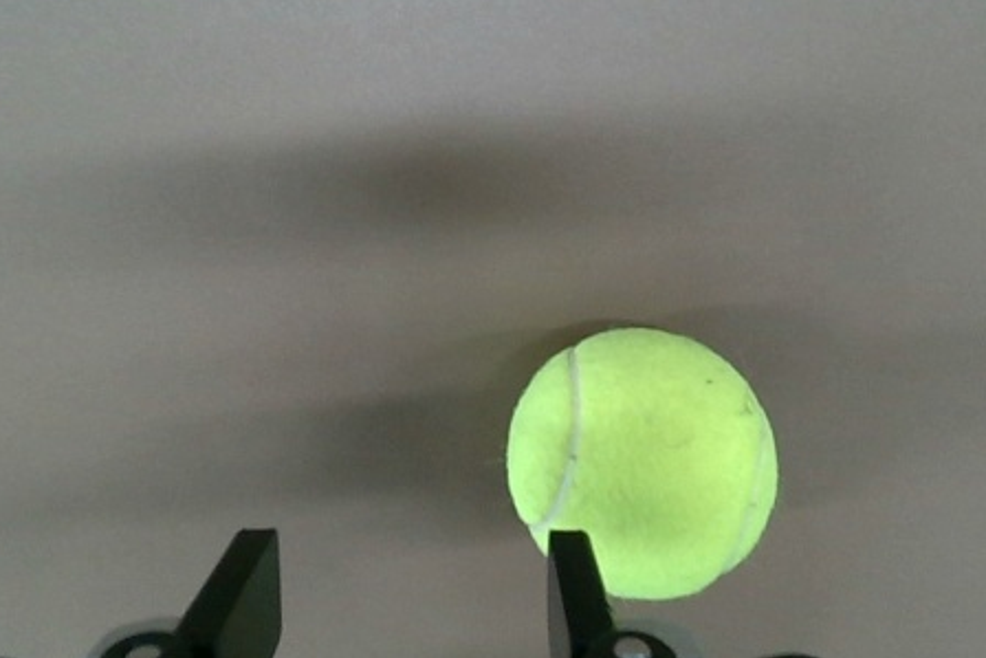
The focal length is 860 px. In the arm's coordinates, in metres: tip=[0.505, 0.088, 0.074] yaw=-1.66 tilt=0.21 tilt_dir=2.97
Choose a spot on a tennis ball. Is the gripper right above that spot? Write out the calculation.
Tennis ball: pixel (641, 447)
Going straight down, the gripper lands at: (431, 390)
Error right in the image ≈ 0.050 m
Error up in the image ≈ 0.007 m (measured parallel to the ground, though from here the point appears below the landing spot)
Image right, in the arm's axes = (cos(yaw), sin(yaw)) = (cos(-1.66), sin(-1.66)) = (-0.089, -0.996)
Image up, in the arm's axes = (-sin(yaw), cos(yaw)) = (0.996, -0.089)
Move = error right * image right + error up * image up = 0.050 * (-0.089, -0.996) + 0.007 * (0.996, -0.089) = (0.003, -0.050) m
New position = tip + move = (0.505, 0.088) + (0.003, -0.050) = (0.508, 0.038) m
Length of the move = sqrt(0.003^2 + (-0.050)^2) = 0.050 m
Lined up (within 0.02 m)? 0.050 >= 0.02, so no
